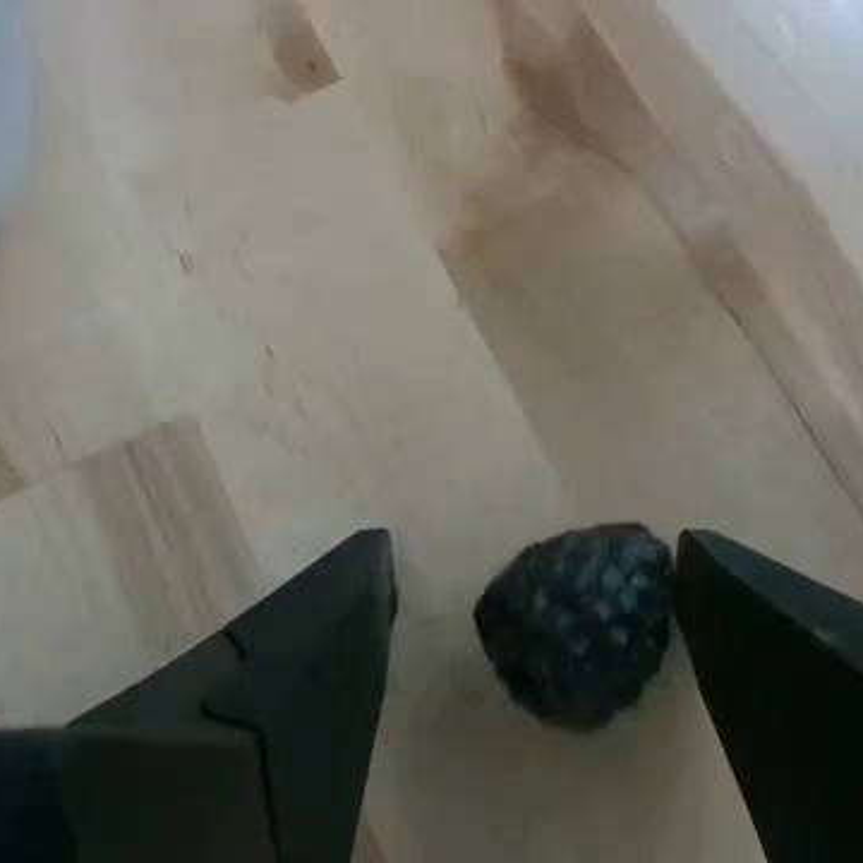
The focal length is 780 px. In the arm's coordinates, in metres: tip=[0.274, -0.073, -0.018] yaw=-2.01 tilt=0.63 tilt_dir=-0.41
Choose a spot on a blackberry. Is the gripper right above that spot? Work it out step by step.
Blackberry: at (571, 612)
Going straight down, the gripper lands at: (554, 563)
Gap right in the picture ~ 0.001 m
Gap up in the picture ~ -0.007 m
Picture right, in the arm's axes = (cos(yaw), sin(yaw)) = (cos(-2.01), sin(-2.01)) = (-0.425, -0.905)
Picture up, in the arm's axes = (-sin(yaw), cos(yaw)) = (0.905, -0.425)
Move = gap right * picture right + gap up * picture up = 0.001 * (-0.425, -0.905) + (-0.007) * (0.905, -0.425) = (-0.007, 0.002) m
New position = tip + move = (0.274, -0.073) + (-0.007, 0.002) = (0.267, -0.071) m
Distance to move = sqrt((-0.007)**2 + 0.002**2) = 0.007 m
Lined up (within 0.02 m)? 0.007 < 0.02, so yes
